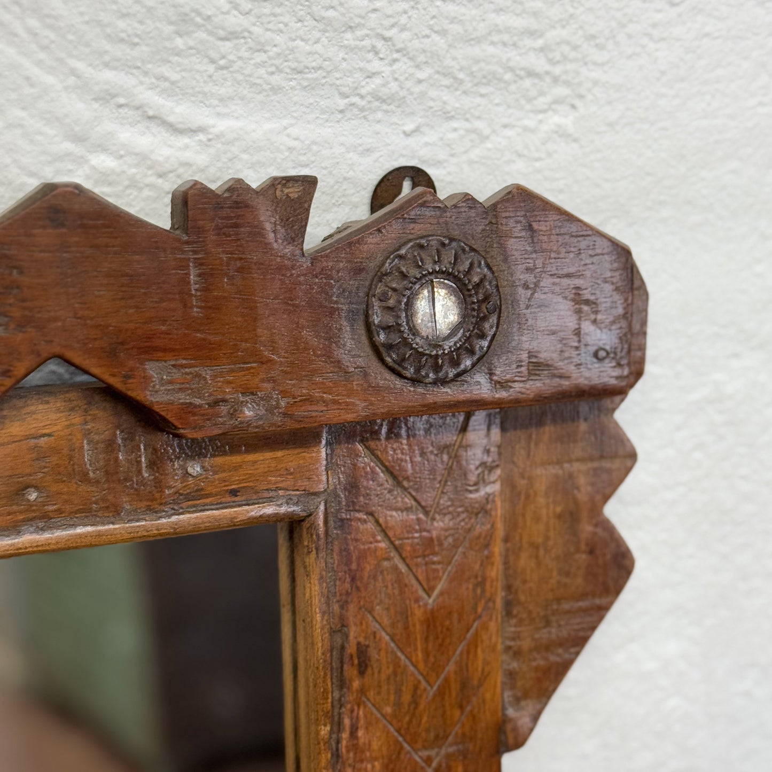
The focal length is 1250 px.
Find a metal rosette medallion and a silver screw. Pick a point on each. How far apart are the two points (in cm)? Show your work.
Metal rosette medallion: pixel (434, 310), depth ≈ 35.6 cm
Silver screw: pixel (436, 310), depth ≈ 35.6 cm
Offset in the image plane ≈ 0.1 cm
Depth offset = 35.6 − 35.6 = 0.0 cm
Straight-line distance = √(offset in the image plane² + depth offset²) = √(0.1² + 0.0²) = 0.1 cm
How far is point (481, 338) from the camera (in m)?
0.36
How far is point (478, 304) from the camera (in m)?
0.36
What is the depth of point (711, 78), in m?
0.41
